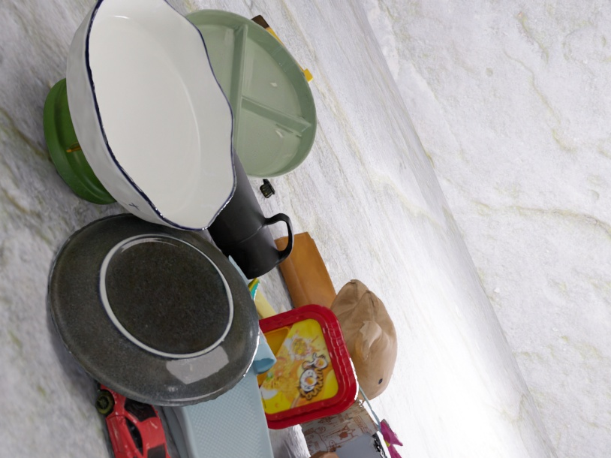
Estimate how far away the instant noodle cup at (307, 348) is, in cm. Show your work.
Opposite edges: (287, 310), (317, 419)
True size ≈ 12.3 cm
Size in the image = √((317 - 287)² + (419 - 310)²) = 113 px
Focal length ≈ 690 px
Depth = focal length · true size / size in the image = 690 · 12.3 / 113 = 75.1 cm
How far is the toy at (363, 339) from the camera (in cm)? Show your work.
Opposite edges: (347, 282), (387, 387)
True size ≈ 13.8 cm
Size in the image = √((387 - 347)² + (387 - 282)²) = 112 px
Depth = focal length · true size / size in the image = 690 · 13.8 / 112 = 85.0 cm
